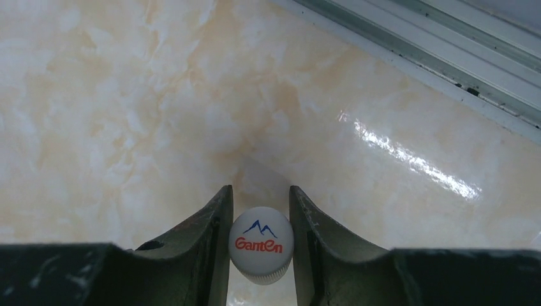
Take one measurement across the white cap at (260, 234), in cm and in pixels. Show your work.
Real size ≈ 3.2 cm
Edges: (260, 206), (260, 284)
Apparent size = 284 - 206 = 78 px
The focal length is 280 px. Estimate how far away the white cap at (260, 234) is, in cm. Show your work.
Depth = focal length * real size / apparent size = 280 * 3.2 / 78 = 11.5 cm
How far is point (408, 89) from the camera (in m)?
0.140
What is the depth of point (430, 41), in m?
0.142
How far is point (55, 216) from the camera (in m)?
0.185
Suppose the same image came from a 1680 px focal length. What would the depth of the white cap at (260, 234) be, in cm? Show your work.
Depth = focal length * real size / apparent size = 1680 * 3.2 / 78 = 68.9 cm
